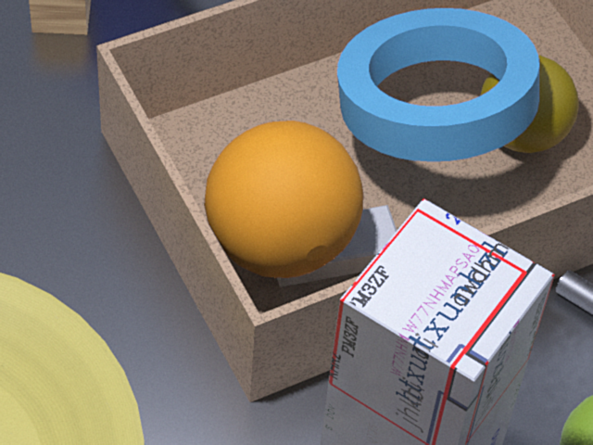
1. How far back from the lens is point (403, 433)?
Looking through the camera, point (403, 433) is about 79.2 cm away.
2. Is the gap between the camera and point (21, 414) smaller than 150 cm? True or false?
True
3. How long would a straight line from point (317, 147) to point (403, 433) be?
The estimated distance from point (403, 433) to point (317, 147) is 18.3 cm.
